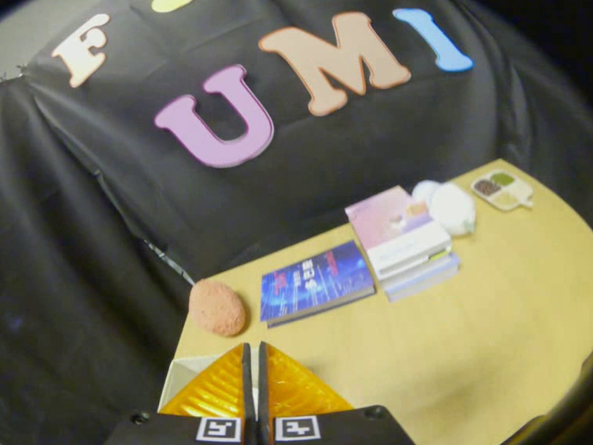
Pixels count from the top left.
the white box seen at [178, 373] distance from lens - 13 inches
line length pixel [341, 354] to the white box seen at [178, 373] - 12 inches
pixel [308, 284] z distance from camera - 23 inches
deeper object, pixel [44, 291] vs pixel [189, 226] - Pixel [189, 226]
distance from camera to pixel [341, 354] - 17 inches
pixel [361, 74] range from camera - 24 inches
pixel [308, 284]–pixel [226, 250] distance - 17 inches
